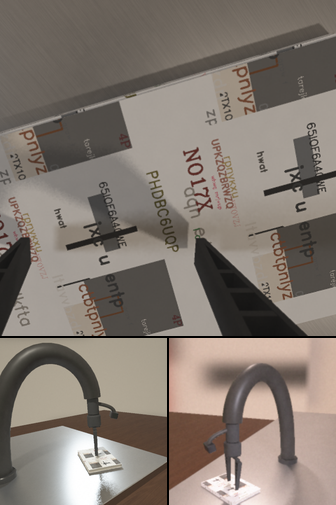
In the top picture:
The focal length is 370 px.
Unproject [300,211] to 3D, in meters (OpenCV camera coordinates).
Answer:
(0.056, 0.019, 0.168)

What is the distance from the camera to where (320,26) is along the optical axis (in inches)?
6.38

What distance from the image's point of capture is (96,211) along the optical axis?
15.5 centimetres

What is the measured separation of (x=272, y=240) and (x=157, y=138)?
69 mm

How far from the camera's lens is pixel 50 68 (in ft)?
0.492

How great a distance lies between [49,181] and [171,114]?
58 mm

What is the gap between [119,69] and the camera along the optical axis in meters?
0.154

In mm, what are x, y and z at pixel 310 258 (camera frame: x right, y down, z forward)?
(63, 41, 175)

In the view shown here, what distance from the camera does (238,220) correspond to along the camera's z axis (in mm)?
165

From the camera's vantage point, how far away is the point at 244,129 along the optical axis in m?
0.156

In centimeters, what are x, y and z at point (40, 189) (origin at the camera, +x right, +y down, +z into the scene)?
(-5.4, 0.9, 14.9)

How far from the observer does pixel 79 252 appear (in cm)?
15.9

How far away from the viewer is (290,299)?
0.179 m

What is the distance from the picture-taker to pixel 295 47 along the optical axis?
0.496 feet
